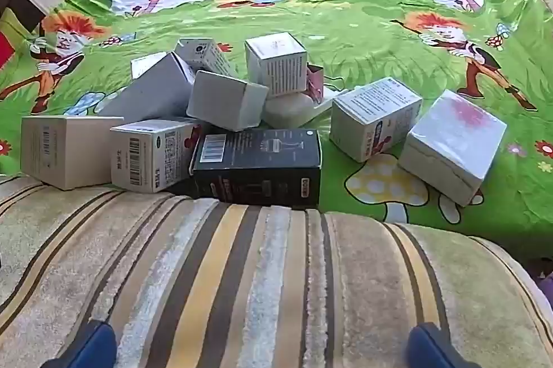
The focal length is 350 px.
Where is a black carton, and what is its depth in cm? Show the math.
Pixel: (259, 171)
Edge pixels: (191, 161), (321, 169)
Span in pixels = sqrt((321 - 191)^2 + (169 - 161)^2) = 130 px
True span ≈ 8.5 cm
Depth = focal length * true span / span in pixels = 350 * 8.5 / 130 = 22.9 cm
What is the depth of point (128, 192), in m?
0.213
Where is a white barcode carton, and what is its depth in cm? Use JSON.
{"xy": [152, 154], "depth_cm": 20.4}
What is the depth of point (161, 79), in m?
0.243
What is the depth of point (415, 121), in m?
0.263
